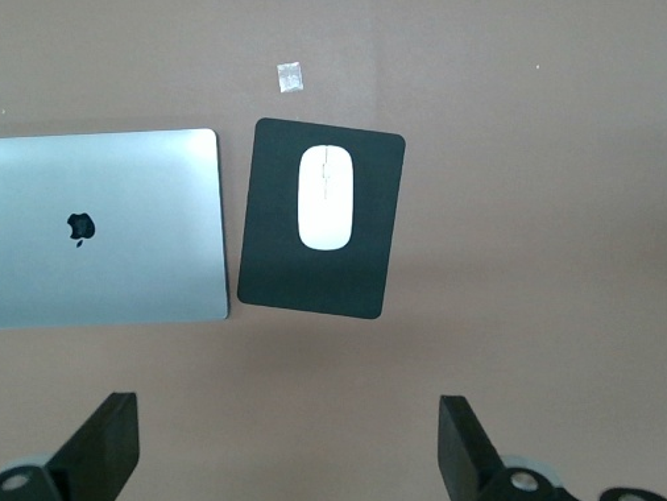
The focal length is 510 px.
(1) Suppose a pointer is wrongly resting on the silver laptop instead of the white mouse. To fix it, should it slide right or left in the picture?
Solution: right
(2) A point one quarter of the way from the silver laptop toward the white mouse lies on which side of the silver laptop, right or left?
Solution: right
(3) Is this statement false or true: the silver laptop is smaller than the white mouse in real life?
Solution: false
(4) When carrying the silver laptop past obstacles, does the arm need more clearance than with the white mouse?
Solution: yes
